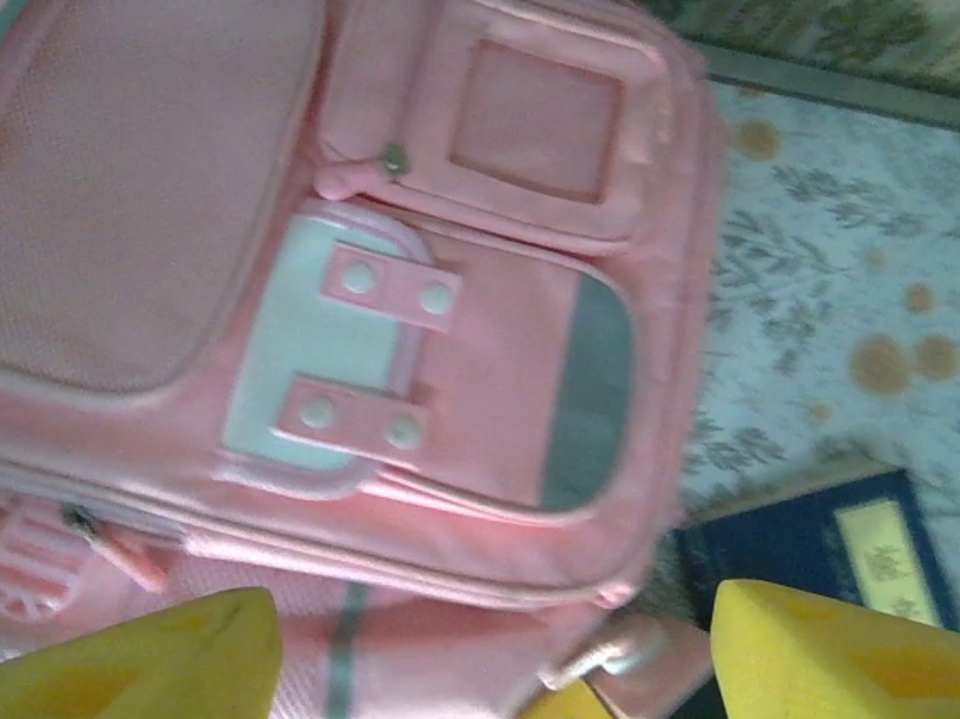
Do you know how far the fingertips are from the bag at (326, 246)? Distance is 19.9 centimetres.
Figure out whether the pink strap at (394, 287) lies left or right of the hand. That's left.
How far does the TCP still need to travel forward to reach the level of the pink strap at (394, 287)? 18.1 centimetres in the pointing direction.
